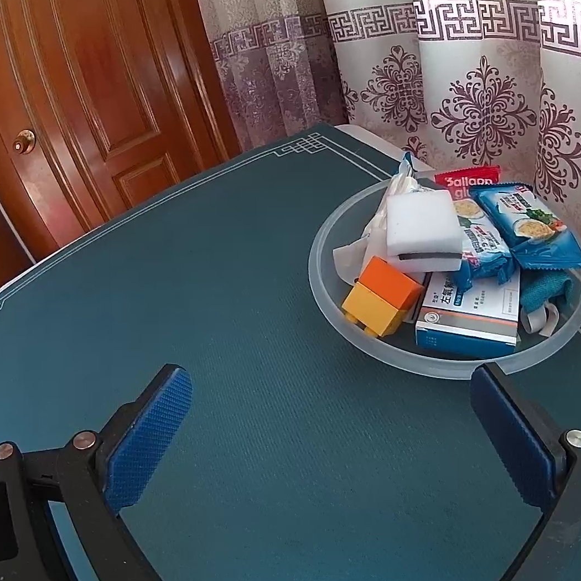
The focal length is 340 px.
[INFO] the bowl seen at 344,226 z distance from camera: 306 millimetres
[INFO] the cracker packet seen at 538,236 z distance from camera: 192 millimetres
[INFO] the white sponge block seen at 424,234 z distance from camera: 191 millimetres
[INFO] true width of the white sponge block seen at 424,234: 44 millimetres
